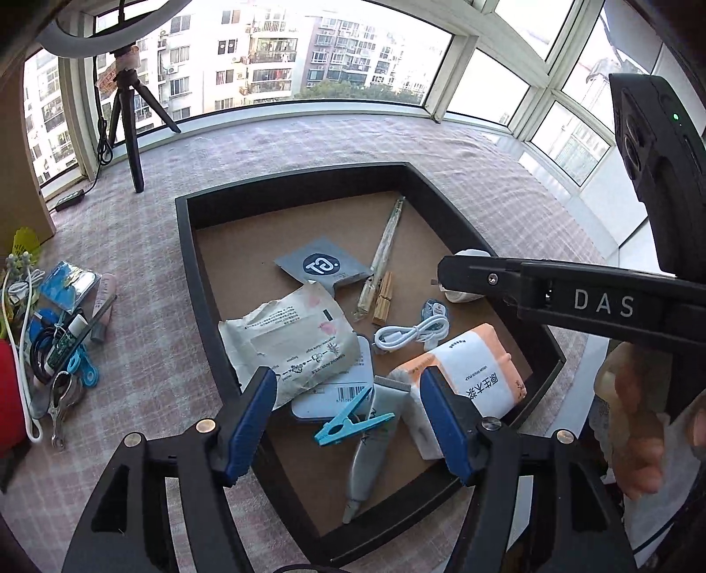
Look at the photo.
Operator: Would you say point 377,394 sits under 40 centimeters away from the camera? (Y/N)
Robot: Y
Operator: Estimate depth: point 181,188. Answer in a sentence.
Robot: The depth at point 181,188 is 29.9 centimeters.
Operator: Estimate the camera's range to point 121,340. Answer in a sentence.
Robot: From the lens, point 121,340 is about 18.7 centimeters away.
